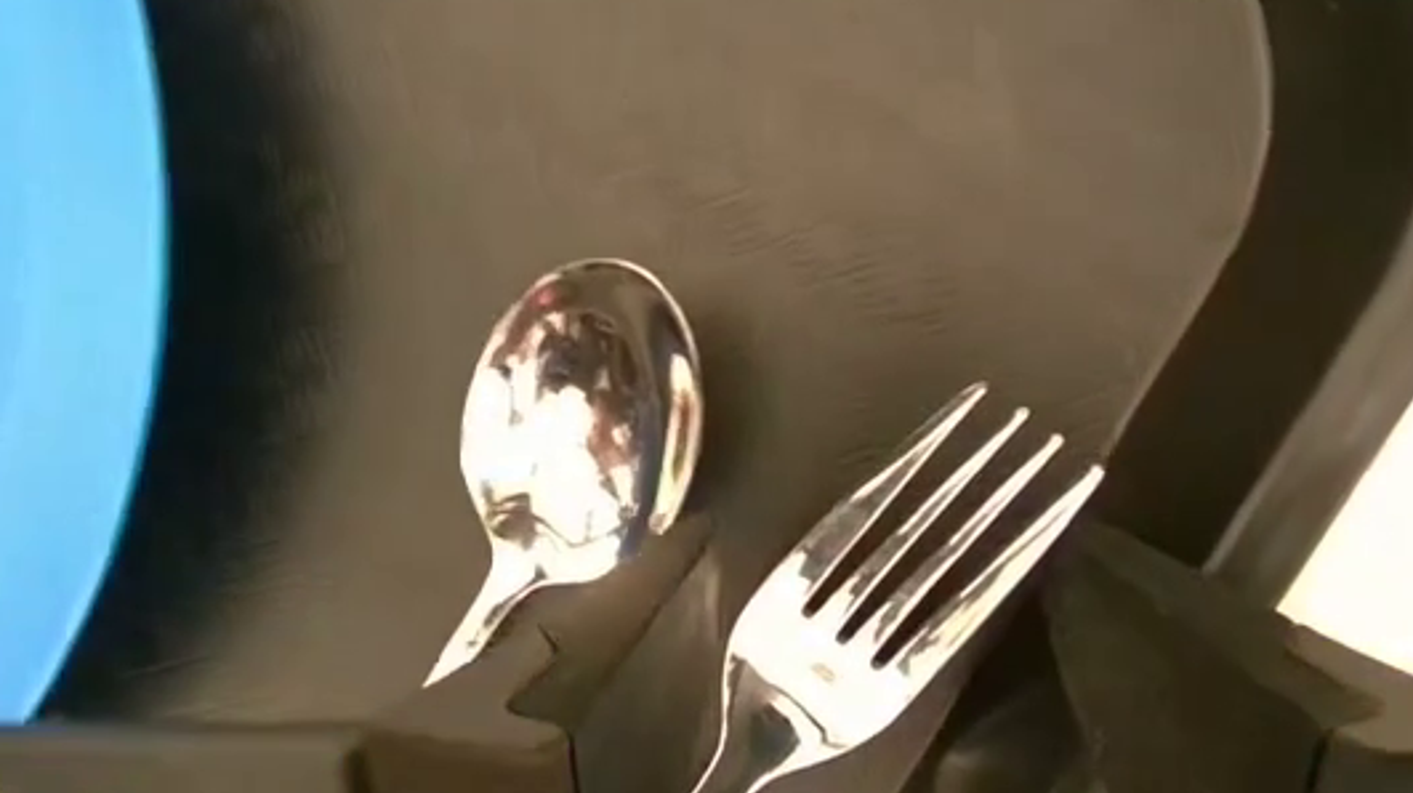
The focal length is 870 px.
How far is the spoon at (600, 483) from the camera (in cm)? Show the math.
Real span: about 2.9 cm
Endpoints: (462, 464), (686, 495)
Span in pixels = sqrt((686 - 462)^2 + (495 - 464)^2) = 226 px
Distance = focal length * real span / span in pixels = 870 * 2.9 / 226 = 11.2 cm
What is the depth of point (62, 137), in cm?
13.3
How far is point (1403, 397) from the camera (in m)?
0.111
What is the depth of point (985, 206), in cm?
12.1
